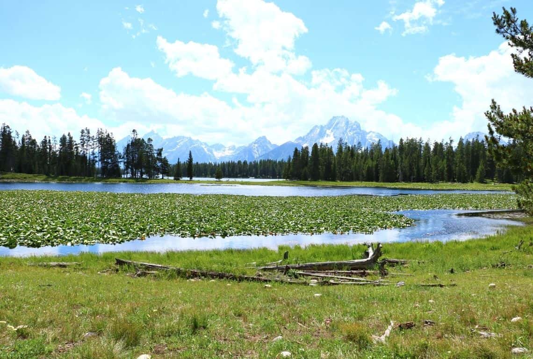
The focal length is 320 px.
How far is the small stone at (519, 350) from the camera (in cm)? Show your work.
Edge pixels: (511, 351), (528, 351)
Real size ≈ 30.3 cm
Size in pixels = 528 − 511 = 17 px
Distance = focal length × real size ÷ size in pixels = 320 × 30.3 ÷ 17 = 570.4 cm
